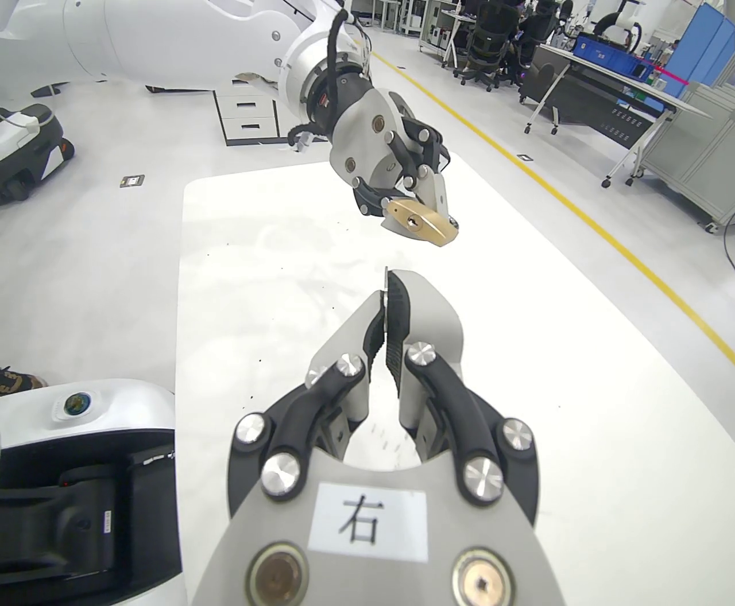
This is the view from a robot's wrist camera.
The padlock at (422, 225) — depth?
0.19 metres
Where along the depth axis is the surface at (464, 105), counting from the camera?
3.16 metres
For this image, determine the depth of the surface at (284, 51).
0.22 metres
i need the depth for the surface at (224, 193)
0.51 metres
